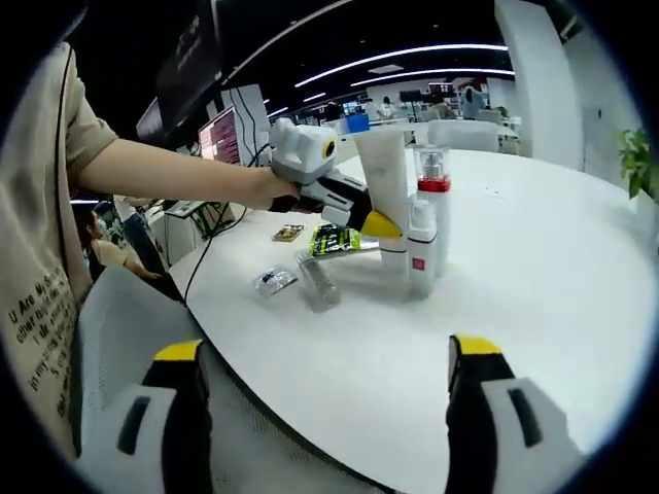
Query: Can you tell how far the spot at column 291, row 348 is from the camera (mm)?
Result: 229mm.
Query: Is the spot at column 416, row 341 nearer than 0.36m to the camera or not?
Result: Yes.
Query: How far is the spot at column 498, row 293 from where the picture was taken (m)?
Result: 0.202m.
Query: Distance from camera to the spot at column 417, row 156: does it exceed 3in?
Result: Yes.
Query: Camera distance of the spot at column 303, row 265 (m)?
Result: 0.317m.
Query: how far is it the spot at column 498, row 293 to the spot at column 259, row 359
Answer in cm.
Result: 30.2cm.
